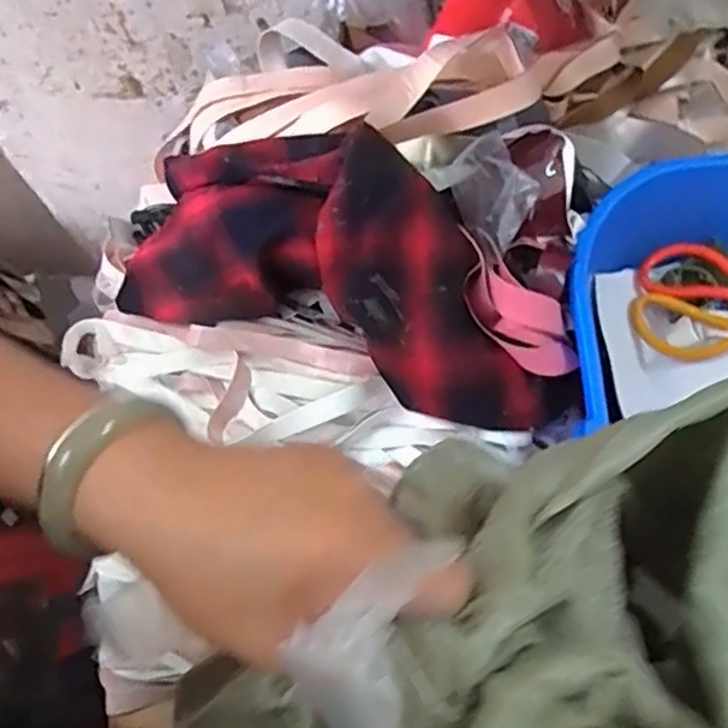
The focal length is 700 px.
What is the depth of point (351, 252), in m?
0.508
